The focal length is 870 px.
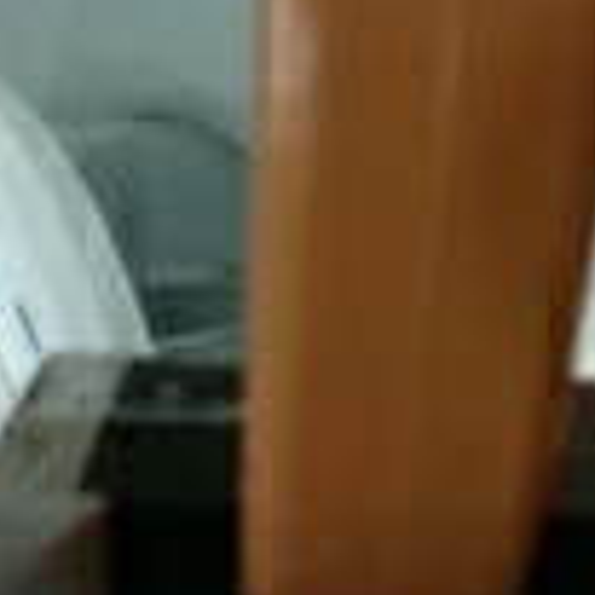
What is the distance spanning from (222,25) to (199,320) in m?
0.11

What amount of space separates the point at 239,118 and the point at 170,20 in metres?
0.05

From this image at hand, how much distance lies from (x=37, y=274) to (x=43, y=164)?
2.9cm

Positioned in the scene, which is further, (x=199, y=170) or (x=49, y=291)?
(x=199, y=170)

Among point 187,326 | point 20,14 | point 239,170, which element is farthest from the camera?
point 20,14

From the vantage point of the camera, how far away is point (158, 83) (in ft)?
1.06

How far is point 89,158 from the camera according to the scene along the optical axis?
0.32m

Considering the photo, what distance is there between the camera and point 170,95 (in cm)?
31.7

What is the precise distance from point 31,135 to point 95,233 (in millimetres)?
34

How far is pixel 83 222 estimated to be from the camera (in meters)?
0.20

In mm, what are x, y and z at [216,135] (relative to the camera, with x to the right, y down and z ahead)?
(-28, -55, 301)

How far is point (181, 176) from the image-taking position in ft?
1.02

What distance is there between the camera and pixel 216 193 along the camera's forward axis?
0.30 meters

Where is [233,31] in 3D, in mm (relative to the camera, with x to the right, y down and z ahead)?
(-21, -88, 292)

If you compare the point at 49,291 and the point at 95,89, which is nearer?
the point at 49,291

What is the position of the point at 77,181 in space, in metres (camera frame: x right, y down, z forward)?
(-0.052, -0.028, 0.212)

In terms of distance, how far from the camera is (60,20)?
365 mm

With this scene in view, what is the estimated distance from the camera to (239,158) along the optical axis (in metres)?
0.29

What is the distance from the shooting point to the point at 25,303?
0.22 meters

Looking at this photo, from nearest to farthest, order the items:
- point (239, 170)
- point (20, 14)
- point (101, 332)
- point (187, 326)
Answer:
point (101, 332), point (187, 326), point (239, 170), point (20, 14)

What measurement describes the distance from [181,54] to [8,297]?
0.404 feet
